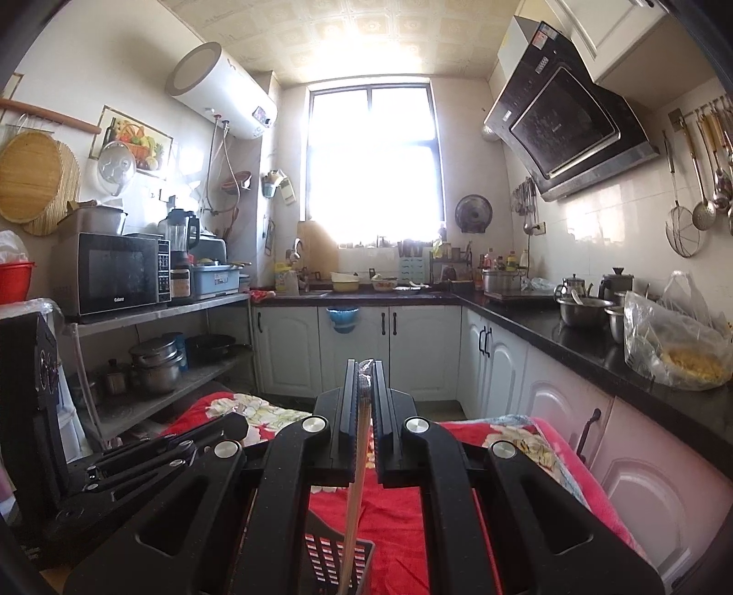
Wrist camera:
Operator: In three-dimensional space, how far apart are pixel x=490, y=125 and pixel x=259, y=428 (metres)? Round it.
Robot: 1.7 m
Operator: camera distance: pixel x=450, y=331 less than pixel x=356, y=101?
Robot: yes
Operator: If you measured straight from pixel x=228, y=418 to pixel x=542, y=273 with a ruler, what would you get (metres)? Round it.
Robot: 1.8 m
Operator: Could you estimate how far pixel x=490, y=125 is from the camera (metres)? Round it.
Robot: 1.2 m
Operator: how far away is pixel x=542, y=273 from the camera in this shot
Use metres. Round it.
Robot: 1.5 m
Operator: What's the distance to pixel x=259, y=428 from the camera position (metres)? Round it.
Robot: 0.5 m
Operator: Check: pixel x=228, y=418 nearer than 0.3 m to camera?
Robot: yes
